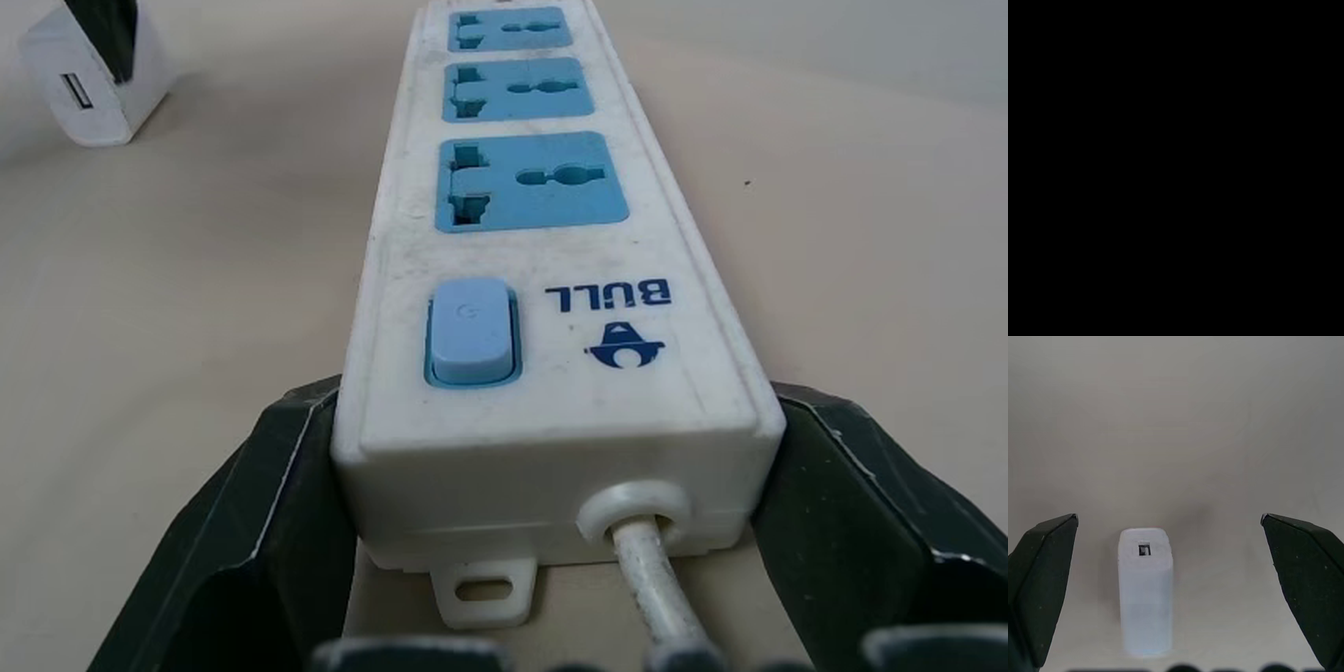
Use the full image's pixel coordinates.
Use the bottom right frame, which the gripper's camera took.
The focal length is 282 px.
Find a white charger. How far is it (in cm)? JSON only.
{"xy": [1144, 589], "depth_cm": 10.7}
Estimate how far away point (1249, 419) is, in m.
0.113
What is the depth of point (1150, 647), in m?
0.116
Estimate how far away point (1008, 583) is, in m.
0.061
